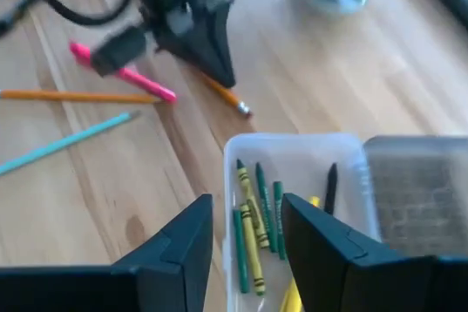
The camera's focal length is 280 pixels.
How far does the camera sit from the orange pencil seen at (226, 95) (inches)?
~12.5 inches

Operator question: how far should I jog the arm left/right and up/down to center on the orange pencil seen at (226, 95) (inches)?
0.1 inches left / 0.3 inches up

